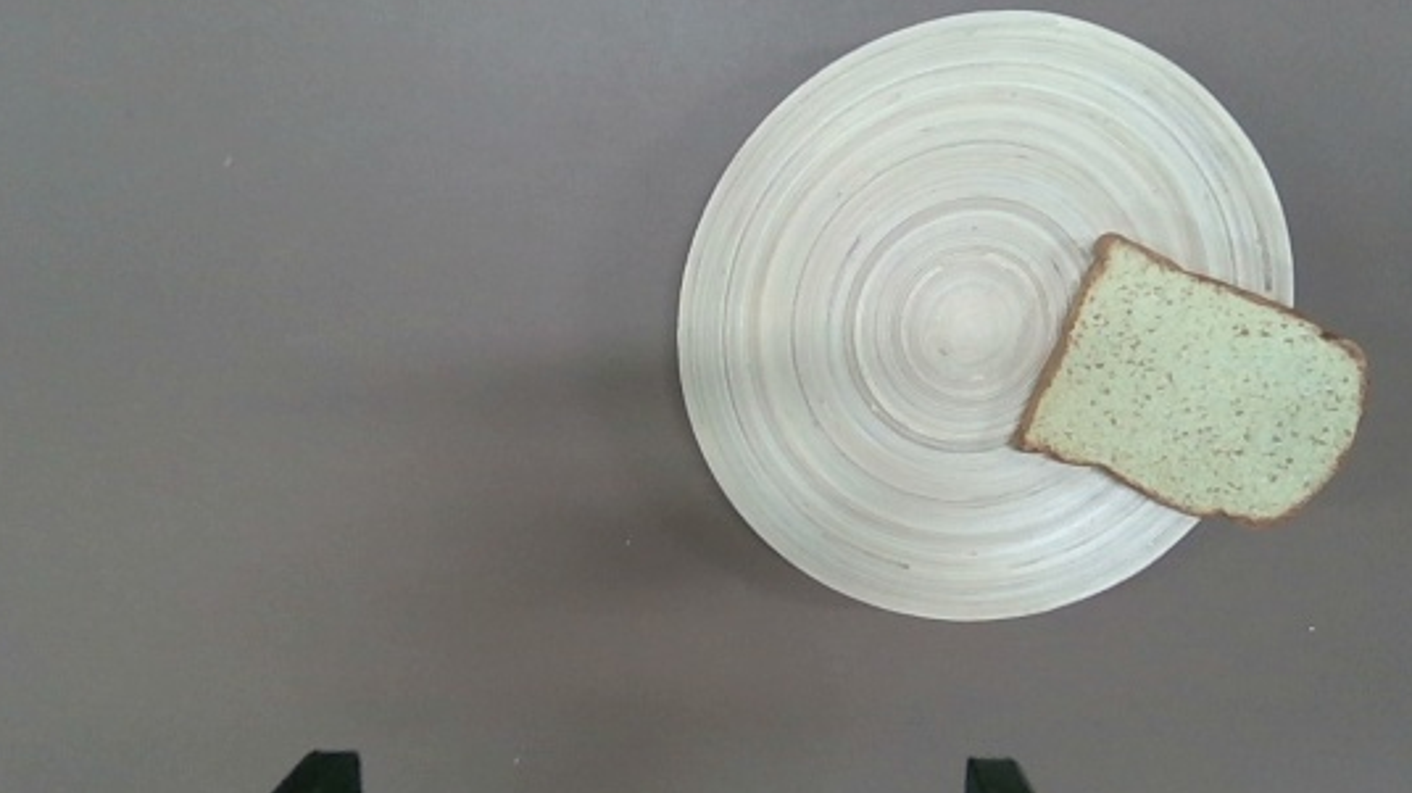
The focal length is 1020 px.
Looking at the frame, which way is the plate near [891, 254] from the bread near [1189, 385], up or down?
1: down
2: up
2
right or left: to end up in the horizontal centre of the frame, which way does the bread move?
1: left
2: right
1
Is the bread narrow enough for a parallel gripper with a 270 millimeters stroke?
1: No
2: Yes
2
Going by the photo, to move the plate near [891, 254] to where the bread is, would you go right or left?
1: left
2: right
2
